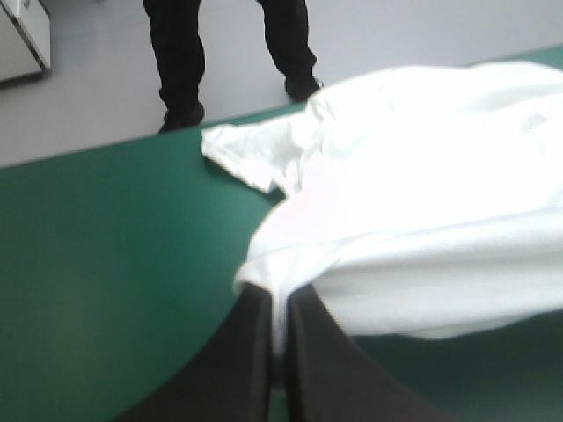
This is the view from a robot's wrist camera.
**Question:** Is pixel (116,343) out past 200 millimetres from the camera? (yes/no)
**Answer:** yes

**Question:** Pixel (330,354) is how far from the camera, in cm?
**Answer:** Close to 7.7 centimetres.

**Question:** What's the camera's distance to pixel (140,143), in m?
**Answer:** Approximately 0.468 metres.

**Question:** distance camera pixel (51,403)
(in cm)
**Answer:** Depth: 31.0 centimetres.

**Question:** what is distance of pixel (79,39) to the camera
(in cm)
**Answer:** Somewhere near 197.2 centimetres.

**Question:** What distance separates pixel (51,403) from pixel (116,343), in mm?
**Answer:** Roughly 56 millimetres.

